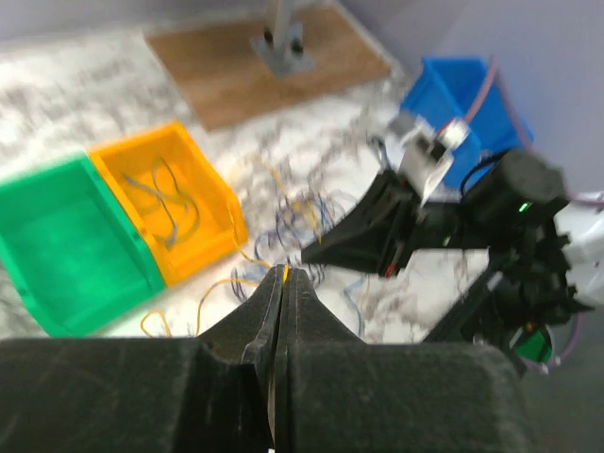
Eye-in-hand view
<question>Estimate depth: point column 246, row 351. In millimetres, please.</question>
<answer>66</answer>
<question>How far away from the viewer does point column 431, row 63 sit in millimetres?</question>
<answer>674</answer>
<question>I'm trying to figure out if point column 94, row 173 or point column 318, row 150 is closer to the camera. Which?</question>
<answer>point column 94, row 173</answer>
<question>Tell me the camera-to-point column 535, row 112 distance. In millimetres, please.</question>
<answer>705</answer>
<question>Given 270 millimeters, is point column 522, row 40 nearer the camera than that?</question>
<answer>no</answer>
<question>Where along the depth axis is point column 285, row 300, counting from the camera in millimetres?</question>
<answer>107</answer>
